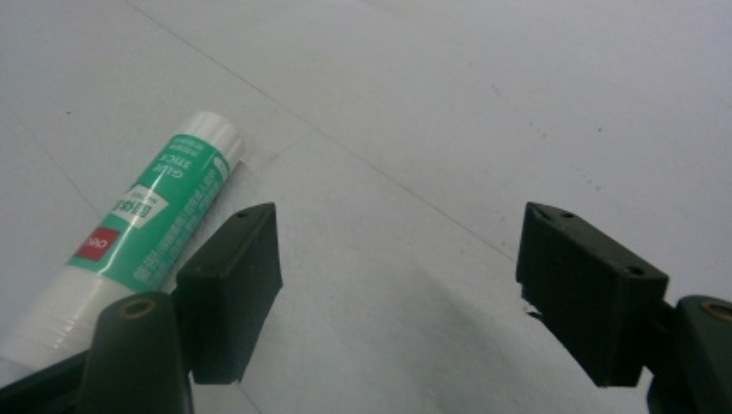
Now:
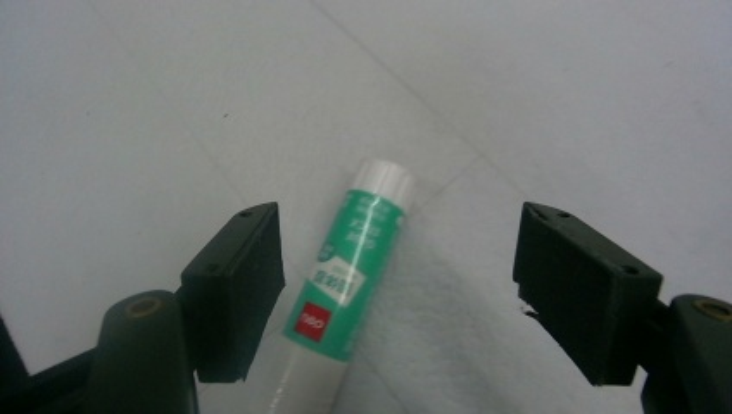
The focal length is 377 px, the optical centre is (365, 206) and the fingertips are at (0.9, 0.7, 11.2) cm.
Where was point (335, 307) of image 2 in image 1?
[126, 227]
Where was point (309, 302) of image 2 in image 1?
[99, 227]
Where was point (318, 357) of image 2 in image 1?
[94, 278]
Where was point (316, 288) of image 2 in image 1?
[112, 215]
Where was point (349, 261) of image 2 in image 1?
[149, 186]
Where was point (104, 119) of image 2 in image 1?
out of view
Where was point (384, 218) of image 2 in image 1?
[196, 153]
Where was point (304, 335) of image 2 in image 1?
[85, 258]
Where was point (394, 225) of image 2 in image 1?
[209, 163]
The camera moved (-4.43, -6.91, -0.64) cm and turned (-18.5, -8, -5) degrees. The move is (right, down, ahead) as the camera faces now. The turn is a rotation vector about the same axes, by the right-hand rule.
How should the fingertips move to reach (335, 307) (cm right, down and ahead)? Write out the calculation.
Match in image 1: (126, 227)
Lens distortion: small
Corrected for the turn = (126, 227) rotated by (18.5, 8, 5) degrees = (191, 87)
Shift in y = 87 − 307 = -220 px
Pixels from centre = 87 − 206 = -119 px
Depth = (focal length × move down − pixels from centre × move ahead) ÷ shift = (377 × (-6.91) − (-119) × (-0.64)) ÷ (-220) = (-2605.07 − 76.16) ÷ (-220) = -2681.23 ÷ (-220) = 12.2 cm
Right of the camera = (x − centre x) × depth ÷ focal length = (335 − 365) × 12.2 ÷ 377 = -1.0 cm
Down from the camera = (y − centre y) × depth ÷ focal length = (307 − 206) × 12.2 ÷ 377 = 3.3 cm
From the fingertips = (right, down, depth) − fingertips = (-1.0, 3.3, 12.2) − (0.9, 0.7, 11.2) = (-1.9, 2.6, 1.0) cm
Between the fingers? no
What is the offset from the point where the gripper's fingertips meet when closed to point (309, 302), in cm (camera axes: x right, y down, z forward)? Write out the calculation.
Match in image 1: (99, 227)
Lens distortion: small
Corrected for the turn = (99, 227) rotated by (18.5, 8, 5) degrees = (167, 86)
Shift in y = 86 − 302 = -216 px
Pixels from centre = 86 − 206 = -120 px
Depth = (focal length × move down − pixels from centre × move ahead) ÷ shift = (377 × (-6.91) − (-120) × (-0.64)) ÷ (-216) = (-2605.07 − 76.8) ÷ (-216) = -2681.87 ÷ (-216) = 12.4 cm
Right of the camera = (x − centre x) × depth ÷ focal length = (309 − 365) × 12.4 ÷ 377 = -1.8 cm
Down from the camera = (y − centre y) × depth ÷ focal length = (302 − 206) × 12.4 ÷ 377 = 3.2 cm
From the fingertips = (right, down, depth) − fingertips = (-1.8, 3.2, 12.4) − (0.9, 0.7, 11.2) = (-2.7, 2.5, 1.2) cm
Between the fingers? no
